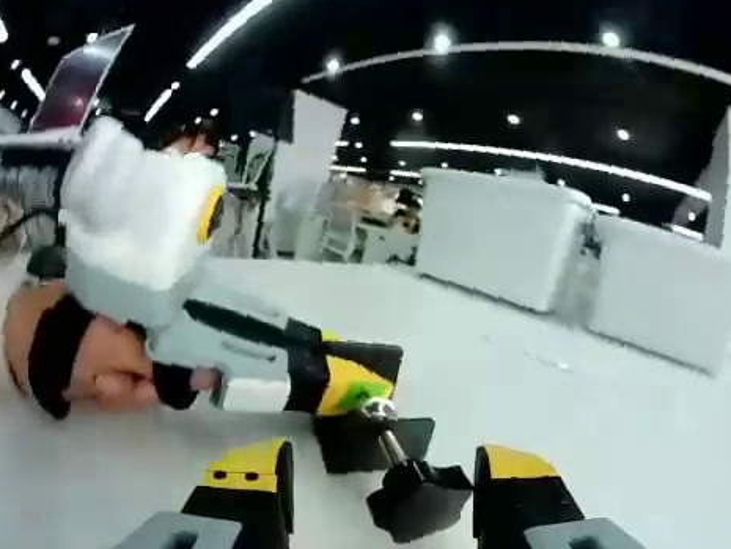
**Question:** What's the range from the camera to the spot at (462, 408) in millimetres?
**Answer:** 224 millimetres.

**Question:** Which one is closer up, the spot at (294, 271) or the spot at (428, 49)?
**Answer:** The spot at (294, 271).

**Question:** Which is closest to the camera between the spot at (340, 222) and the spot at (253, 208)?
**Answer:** The spot at (253, 208).

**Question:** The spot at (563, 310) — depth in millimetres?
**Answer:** 695 millimetres.

